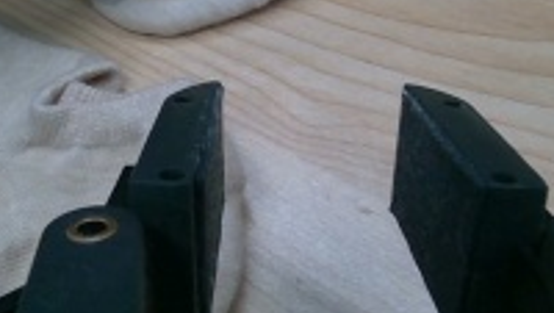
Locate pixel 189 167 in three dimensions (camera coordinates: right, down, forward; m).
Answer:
(-0.011, 0.001, 0.075)

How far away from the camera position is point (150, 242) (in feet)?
0.24

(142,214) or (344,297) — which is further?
(344,297)

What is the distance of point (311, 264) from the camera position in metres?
0.14

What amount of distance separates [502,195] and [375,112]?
3.50 inches

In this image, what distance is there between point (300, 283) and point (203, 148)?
2.39 inches

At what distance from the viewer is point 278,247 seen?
5.43 inches

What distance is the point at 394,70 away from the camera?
167 mm

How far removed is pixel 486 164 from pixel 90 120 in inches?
4.03

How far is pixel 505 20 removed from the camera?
0.17 meters

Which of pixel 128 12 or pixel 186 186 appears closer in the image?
pixel 186 186

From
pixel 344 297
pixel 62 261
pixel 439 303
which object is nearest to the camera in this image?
pixel 62 261

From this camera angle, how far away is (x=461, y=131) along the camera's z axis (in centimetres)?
8.4

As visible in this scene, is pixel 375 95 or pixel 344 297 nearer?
pixel 344 297

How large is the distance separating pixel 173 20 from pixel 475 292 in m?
0.13

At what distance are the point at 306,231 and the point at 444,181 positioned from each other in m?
0.06

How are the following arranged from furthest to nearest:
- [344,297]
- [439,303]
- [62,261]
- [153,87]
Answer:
1. [153,87]
2. [344,297]
3. [439,303]
4. [62,261]

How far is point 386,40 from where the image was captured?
0.17 metres

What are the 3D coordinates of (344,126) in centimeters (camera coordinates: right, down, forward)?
(1.8, -0.8, 15.7)

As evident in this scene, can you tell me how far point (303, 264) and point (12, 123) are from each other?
3.46 inches

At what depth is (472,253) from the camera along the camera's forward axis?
0.246 ft

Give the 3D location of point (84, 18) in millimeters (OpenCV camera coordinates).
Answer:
(-62, -45, 190)

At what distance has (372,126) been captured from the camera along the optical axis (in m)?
0.16
